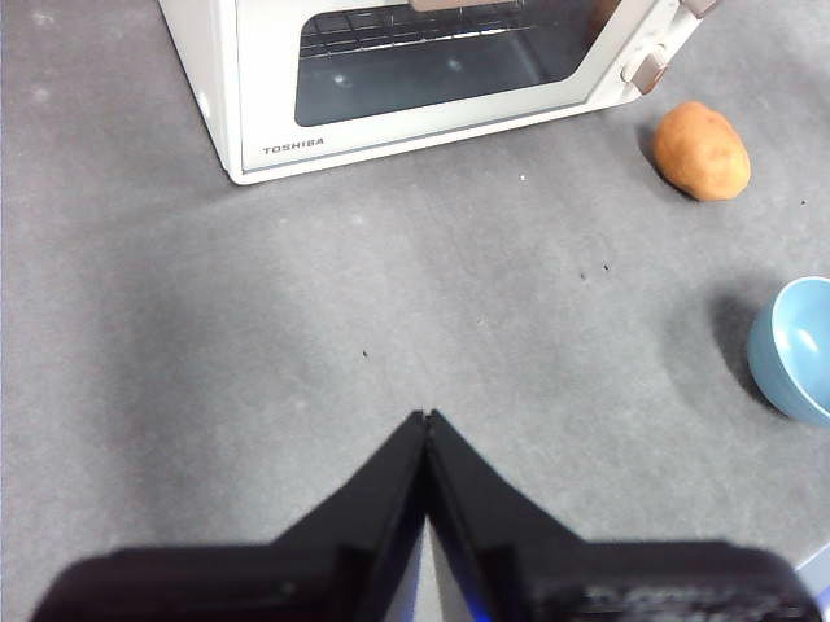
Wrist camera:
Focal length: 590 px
In the approach direction, what's the distance between the fingertips and the oven at (428,66)? (in mm) Number only.
=> 420
Determine the vertical component, in the gripper camera image, of the oven at (428,66)'s offset from the gripper's pointing line. (in mm) Number only. Use signs: + is up.
=> +90
